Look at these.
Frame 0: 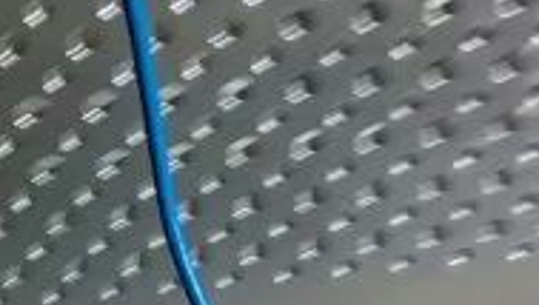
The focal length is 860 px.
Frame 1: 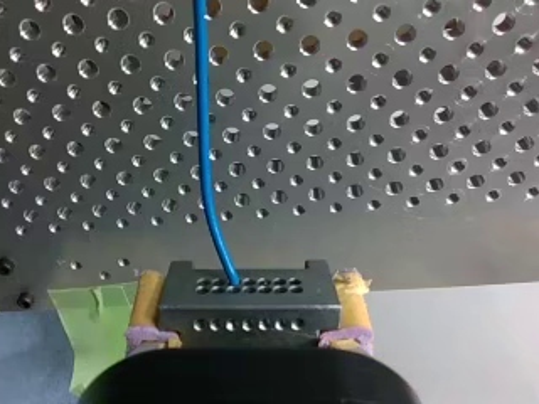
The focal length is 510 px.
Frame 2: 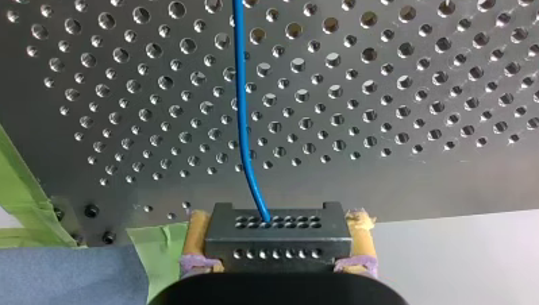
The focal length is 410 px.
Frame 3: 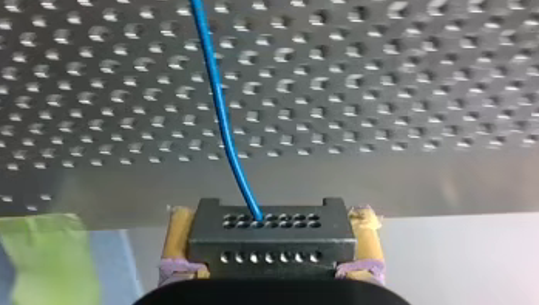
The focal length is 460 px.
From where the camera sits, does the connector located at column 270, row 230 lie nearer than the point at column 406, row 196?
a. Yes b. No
a. Yes
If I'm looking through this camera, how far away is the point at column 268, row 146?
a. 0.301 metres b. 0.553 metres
a. 0.301 metres
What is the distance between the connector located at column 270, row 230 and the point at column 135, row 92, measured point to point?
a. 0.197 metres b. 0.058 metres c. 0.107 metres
a. 0.197 metres
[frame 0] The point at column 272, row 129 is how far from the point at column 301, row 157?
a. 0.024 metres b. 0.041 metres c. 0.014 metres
c. 0.014 metres
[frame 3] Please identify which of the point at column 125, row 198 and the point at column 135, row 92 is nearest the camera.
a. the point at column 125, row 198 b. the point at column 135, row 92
b. the point at column 135, row 92
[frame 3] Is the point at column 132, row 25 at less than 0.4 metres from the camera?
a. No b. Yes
b. Yes
